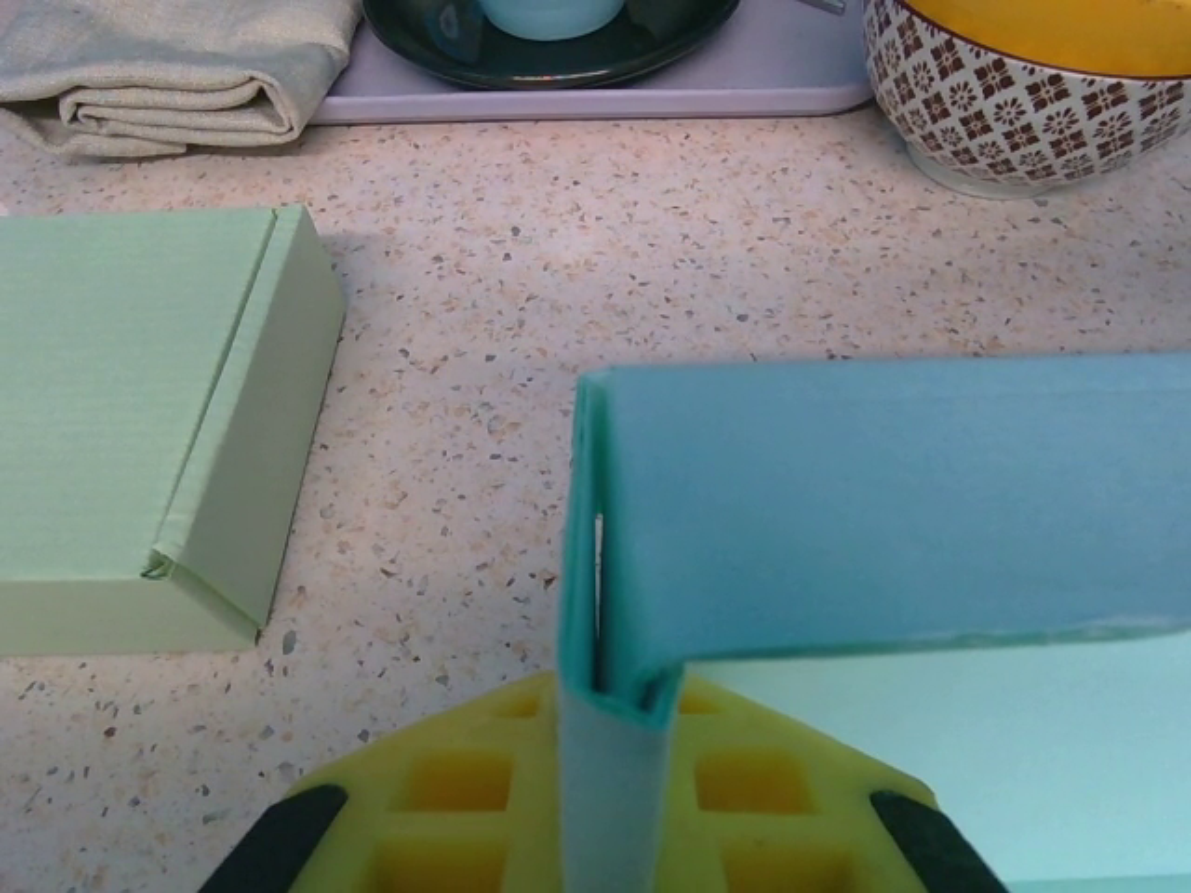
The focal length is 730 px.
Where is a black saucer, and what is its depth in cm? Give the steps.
Position in the image: (449, 38)
Endpoints: (384, 44), (698, 44)
Size in pixels = 698 − 384 = 314 px
True size ≈ 11.5 cm
Depth = focal length × true size / size in pixels = 730 × 11.5 / 314 = 26.7 cm
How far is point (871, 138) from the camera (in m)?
0.25
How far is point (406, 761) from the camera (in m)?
0.07
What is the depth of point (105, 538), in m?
0.14
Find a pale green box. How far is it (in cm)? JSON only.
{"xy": [172, 335], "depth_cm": 16.5}
